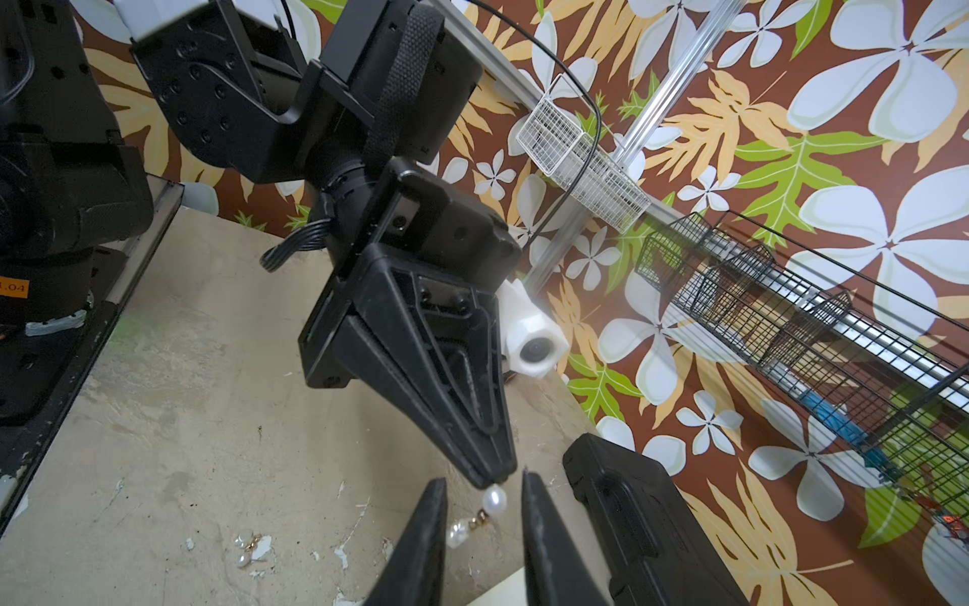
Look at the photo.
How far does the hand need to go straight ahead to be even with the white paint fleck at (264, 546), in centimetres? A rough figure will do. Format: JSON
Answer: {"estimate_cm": 8}
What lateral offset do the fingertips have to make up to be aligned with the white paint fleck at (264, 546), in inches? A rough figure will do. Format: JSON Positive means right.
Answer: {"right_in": -6}
